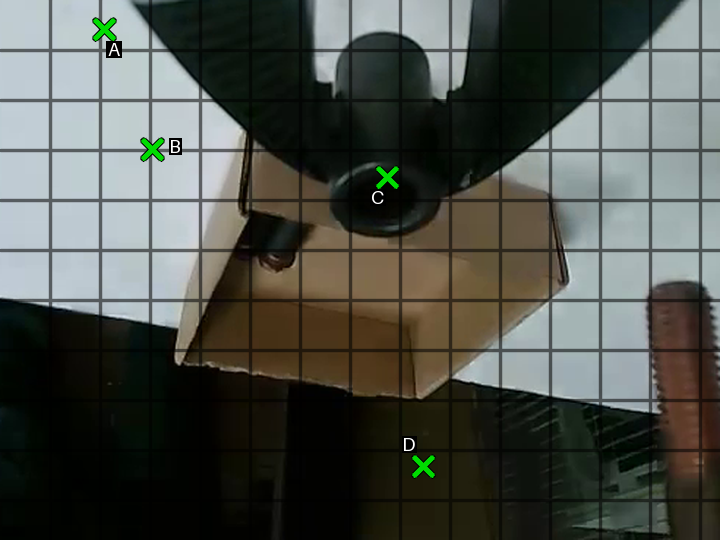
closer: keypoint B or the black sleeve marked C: The black sleeve marked C.
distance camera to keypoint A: 24.5cm.
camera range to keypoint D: 136.6cm.
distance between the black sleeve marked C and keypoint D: 132.2cm.
